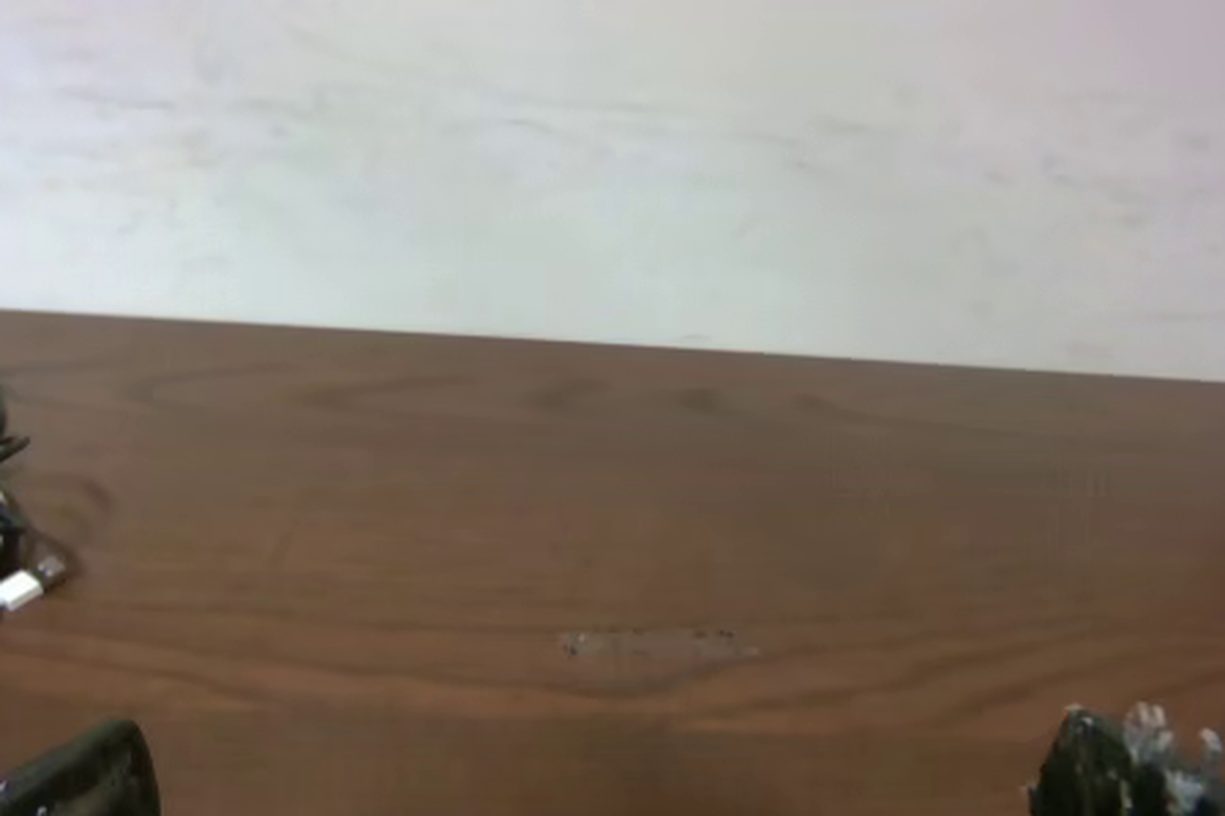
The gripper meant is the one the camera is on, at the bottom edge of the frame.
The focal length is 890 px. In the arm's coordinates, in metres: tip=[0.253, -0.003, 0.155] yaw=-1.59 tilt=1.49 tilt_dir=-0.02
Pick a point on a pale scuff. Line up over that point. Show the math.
Pale scuff: pixel (653, 648)
Where the gripper would land: below the picture
Gap right in the picture: about 0.035 m
Gap up in the picture: about 0.221 m
Picture right, in the arm's axes = (cos(yaw), sin(yaw)) = (cos(-1.59), sin(-1.59)) = (-0.019, -1.000)
Picture up, in the arm's axes = (-sin(yaw), cos(yaw)) = (1.000, -0.019)
Move = gap right * picture right + gap up * picture up = 0.035 * (-0.019, -1.000) + 0.221 * (1.000, -0.019) = (0.220, -0.039) m
Target = tip + move = (0.253, -0.003) + (0.220, -0.039) = (0.473, -0.042) m
Distance to move = sqrt(0.220^2 + (-0.039)^2) = 0.223 m
Lined up to begin with (within 0.02 m)? 0.223 >= 0.02, so no
